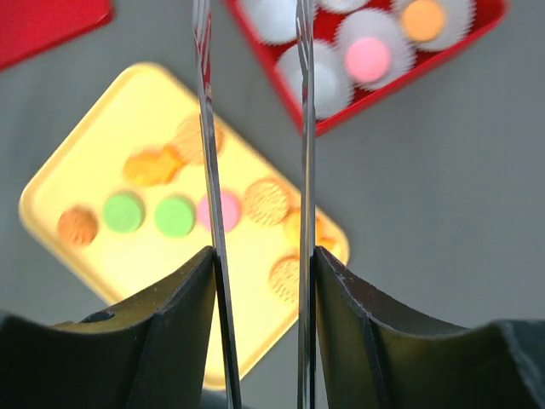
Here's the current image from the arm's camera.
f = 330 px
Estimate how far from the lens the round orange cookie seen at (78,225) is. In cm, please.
35.0 centimetres
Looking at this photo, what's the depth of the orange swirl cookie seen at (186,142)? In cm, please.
34.3 centimetres
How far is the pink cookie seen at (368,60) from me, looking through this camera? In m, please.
0.320 metres
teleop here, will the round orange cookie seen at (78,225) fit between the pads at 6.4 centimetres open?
yes
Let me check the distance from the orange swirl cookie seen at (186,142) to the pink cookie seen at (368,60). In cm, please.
19.8 centimetres
